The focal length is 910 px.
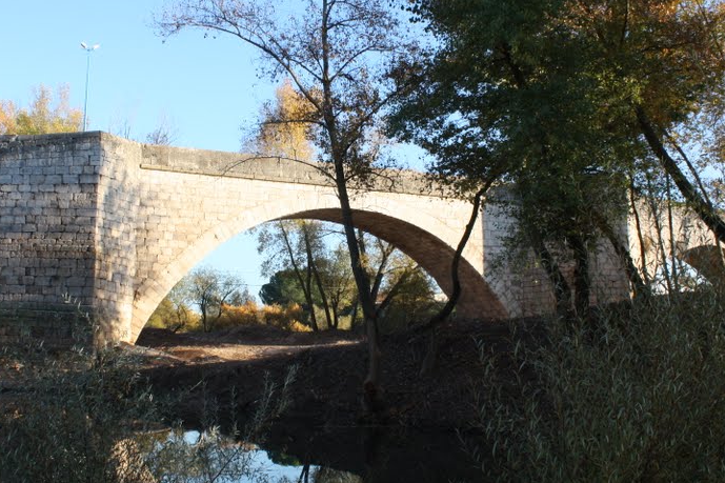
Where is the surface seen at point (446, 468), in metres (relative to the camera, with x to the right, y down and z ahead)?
(0.69, 1.87, 7.59)

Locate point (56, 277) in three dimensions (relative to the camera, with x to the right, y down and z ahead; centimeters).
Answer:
(-492, 58, 1445)

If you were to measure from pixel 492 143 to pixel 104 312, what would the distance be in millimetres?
8034

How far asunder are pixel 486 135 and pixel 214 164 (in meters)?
8.28

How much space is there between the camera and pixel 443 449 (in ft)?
28.5

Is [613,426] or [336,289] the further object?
[336,289]

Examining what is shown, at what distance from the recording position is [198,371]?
13.5 m

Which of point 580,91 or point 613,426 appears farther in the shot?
point 580,91

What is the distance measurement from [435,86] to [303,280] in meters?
17.4

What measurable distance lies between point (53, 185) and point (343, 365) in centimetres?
600

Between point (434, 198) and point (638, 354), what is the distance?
48.0 ft

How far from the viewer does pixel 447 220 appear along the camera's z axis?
19.7 m

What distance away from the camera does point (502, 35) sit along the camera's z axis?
8.36 meters

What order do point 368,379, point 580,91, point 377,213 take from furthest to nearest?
1. point 377,213
2. point 368,379
3. point 580,91

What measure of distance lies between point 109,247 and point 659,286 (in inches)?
453

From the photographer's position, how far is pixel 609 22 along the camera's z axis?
988cm

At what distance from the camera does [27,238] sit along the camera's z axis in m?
14.5

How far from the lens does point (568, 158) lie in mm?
8406

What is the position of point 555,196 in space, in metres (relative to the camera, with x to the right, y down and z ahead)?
(1.77, -0.42, 8.49)

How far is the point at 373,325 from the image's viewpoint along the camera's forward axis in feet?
33.8

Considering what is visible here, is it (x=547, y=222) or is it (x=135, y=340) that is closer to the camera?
(x=547, y=222)

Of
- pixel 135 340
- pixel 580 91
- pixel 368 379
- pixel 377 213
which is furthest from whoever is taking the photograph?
pixel 377 213

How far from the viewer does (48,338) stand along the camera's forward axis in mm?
14180
